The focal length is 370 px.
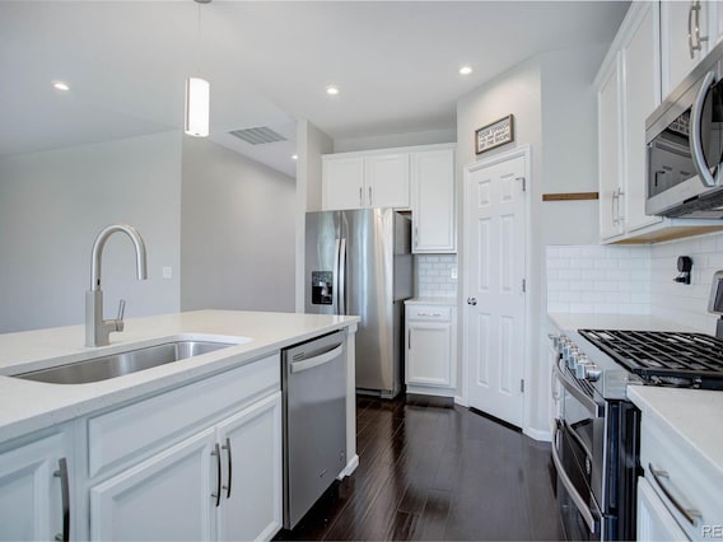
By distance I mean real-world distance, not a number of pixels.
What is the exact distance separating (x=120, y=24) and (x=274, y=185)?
358 cm

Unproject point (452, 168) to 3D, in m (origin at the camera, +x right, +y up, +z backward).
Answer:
(0.91, 1.02, -3.62)

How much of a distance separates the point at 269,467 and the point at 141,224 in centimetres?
392

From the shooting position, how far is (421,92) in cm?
321

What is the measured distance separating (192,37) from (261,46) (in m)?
0.44

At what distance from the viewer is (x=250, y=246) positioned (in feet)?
17.8

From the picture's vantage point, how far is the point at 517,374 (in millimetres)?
2687

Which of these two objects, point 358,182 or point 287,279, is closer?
point 358,182

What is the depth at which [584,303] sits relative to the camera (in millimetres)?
2385

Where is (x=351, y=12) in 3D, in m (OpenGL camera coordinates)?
(-0.05, 1.55, -2.21)

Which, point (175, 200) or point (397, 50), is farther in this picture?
point (175, 200)

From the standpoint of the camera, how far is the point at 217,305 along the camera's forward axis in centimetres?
480

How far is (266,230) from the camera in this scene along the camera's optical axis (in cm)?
579

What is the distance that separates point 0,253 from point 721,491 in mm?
7249

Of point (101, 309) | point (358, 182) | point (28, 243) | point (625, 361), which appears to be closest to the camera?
point (625, 361)

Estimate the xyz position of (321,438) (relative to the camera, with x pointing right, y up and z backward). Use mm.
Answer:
(-189, -801, -1770)

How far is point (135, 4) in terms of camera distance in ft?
7.16

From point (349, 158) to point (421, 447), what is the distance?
2901 mm

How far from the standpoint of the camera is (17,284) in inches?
201

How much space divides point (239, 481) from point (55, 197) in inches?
210

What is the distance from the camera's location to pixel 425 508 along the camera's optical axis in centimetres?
179

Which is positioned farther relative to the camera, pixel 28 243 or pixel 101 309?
pixel 28 243

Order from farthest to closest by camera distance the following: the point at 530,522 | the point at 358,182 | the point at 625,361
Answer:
the point at 358,182
the point at 530,522
the point at 625,361
